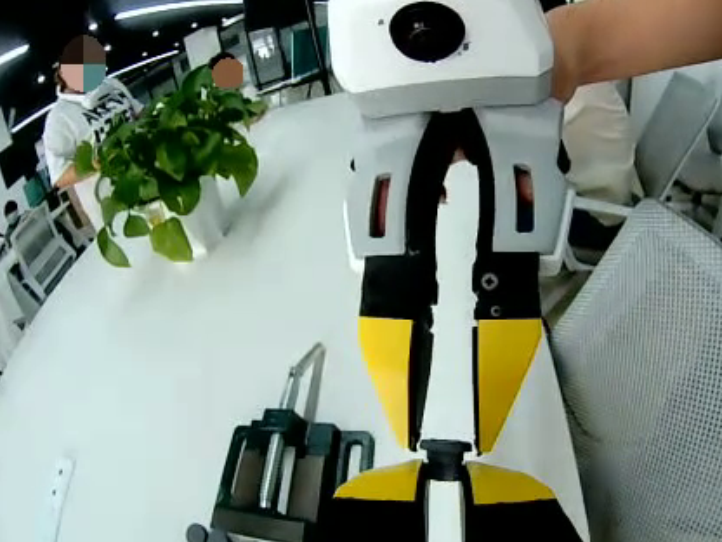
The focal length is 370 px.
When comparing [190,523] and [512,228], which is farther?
[190,523]

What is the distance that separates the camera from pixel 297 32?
4.838 feet

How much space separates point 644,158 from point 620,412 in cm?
107.8

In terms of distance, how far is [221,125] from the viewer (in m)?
0.53

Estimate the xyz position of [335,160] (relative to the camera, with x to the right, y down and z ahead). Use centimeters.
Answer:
(-6.3, -24.6, 80.4)

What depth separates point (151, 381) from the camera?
0.41m

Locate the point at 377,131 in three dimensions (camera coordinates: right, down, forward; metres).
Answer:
(0.005, -0.060, 0.150)

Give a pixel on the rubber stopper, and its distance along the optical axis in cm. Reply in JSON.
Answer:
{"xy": [445, 456], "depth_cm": 11.5}

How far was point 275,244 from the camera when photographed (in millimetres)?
576

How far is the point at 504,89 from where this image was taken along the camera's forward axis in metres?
0.12

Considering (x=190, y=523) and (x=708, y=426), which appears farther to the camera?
(x=190, y=523)

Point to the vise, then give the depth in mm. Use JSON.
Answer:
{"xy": [276, 478], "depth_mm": 240}

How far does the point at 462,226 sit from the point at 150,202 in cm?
48.5

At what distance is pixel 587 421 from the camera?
0.25m

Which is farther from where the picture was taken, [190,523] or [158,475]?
[158,475]

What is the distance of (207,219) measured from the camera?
23.69 inches

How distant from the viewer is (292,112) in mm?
1433

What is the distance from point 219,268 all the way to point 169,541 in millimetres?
409

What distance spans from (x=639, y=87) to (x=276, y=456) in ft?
10.94
